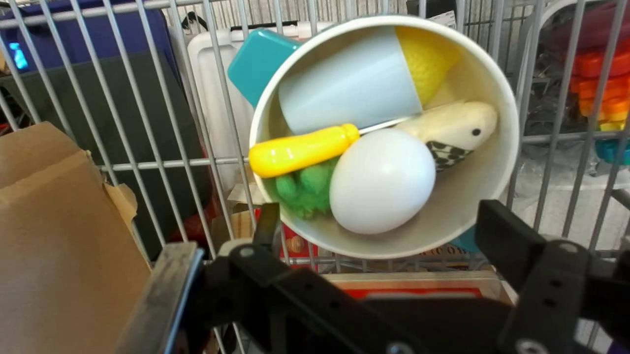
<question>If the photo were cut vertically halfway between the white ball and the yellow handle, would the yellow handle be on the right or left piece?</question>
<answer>left</answer>
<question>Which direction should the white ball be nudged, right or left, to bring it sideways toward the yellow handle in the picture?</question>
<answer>left</answer>
